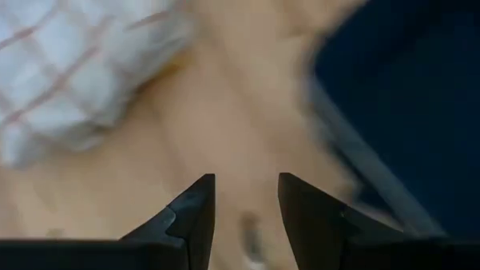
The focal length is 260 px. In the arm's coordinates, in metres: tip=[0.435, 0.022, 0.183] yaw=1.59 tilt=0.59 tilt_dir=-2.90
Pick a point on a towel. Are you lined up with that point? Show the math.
Towel: at (64, 72)
Spot straight below the gripper: (257, 196)
Offset right in the image ≈ -0.185 m
Offset up in the image ≈ 0.118 m
Image right, in the arm's axes = (cos(yaw), sin(yaw)) = (cos(1.59), sin(1.59)) = (-0.019, 1.000)
Image up, in the arm's axes = (-sin(yaw), cos(yaw)) = (-1.000, -0.019)
Move = offset right × image right + offset up × image up = -0.185 × (-0.019, 1.000) + 0.118 × (-1.000, -0.019) = (-0.114, -0.187) m
Target = tip + move = (0.435, 0.022) + (-0.114, -0.187) = (0.321, -0.165) m
Length of the move = √((-0.114)² + (-0.187)²) = 0.219 m
Lined up (within 0.02 m)? 0.219 ≥ 0.02, so no
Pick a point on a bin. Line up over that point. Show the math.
Bin: at (416, 104)
Spot straight below the gripper: (257, 196)
Offset right in the image ≈ 0.178 m
Offset up in the image ≈ 0.100 m
Image right, in the arm's axes = (cos(yaw), sin(yaw)) = (cos(1.59), sin(1.59)) = (-0.019, 1.000)
Image up, in the arm's axes = (-sin(yaw), cos(yaw)) = (-1.000, -0.019)
Move = offset right × image right + offset up × image up = 0.178 × (-0.019, 1.000) + 0.100 × (-1.000, -0.019) = (-0.103, 0.176) m
Target = tip + move = (0.435, 0.022) + (-0.103, 0.176) = (0.332, 0.198) m
Length of the move = √((-0.103)² + 0.176²) = 0.204 m
Lined up before the move (within 0.02 m)? 0.204 ≥ 0.02, so no
